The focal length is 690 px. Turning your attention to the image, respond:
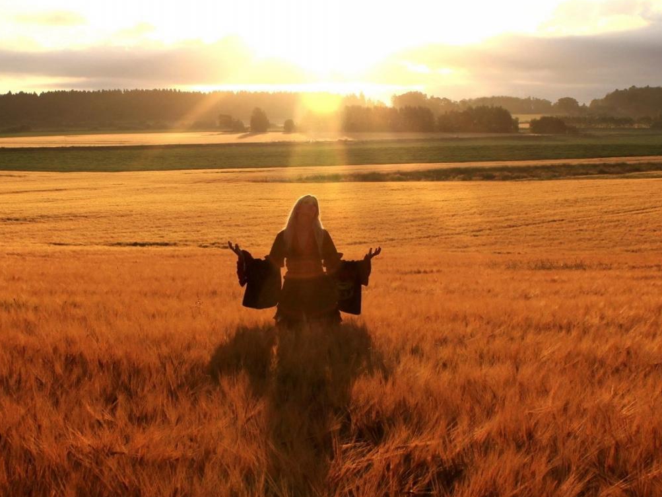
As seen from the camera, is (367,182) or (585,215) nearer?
(585,215)

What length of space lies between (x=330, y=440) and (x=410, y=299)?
21.4 feet

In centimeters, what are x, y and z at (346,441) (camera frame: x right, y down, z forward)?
(6, 77, 275)

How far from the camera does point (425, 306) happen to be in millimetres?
7708

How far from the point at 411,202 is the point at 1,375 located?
36756mm

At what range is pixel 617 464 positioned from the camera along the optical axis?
250 cm

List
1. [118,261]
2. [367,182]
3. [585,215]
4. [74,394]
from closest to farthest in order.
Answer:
[74,394]
[118,261]
[585,215]
[367,182]

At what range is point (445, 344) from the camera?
490 centimetres

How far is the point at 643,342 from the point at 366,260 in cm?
228

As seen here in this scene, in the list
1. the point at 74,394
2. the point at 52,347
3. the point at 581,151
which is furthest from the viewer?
the point at 581,151

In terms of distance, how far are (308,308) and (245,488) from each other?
3.91m

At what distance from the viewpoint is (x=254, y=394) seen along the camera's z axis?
331 centimetres

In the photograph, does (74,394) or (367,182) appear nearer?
(74,394)

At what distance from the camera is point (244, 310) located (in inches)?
280

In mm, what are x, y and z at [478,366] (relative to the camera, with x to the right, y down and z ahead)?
(846, 675, 4005)

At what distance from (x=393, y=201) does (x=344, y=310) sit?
34.1m

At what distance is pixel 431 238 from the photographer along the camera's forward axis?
28.8m

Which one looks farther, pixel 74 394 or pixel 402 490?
pixel 74 394

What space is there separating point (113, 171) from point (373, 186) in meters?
29.2

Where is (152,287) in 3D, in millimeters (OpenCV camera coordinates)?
(-2597, 561, 9908)

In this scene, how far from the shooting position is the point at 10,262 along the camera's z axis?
1730cm

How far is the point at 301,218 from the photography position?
251 inches

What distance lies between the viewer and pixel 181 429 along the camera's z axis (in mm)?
2646
